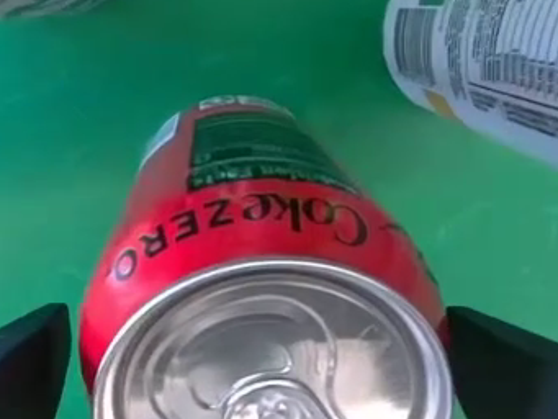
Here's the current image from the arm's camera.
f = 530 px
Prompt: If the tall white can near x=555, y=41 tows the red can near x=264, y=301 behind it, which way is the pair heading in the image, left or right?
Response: right

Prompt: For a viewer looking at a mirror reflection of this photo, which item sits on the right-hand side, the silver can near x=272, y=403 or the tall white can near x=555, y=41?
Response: the silver can

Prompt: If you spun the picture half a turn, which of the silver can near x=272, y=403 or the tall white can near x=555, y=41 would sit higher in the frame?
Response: the silver can

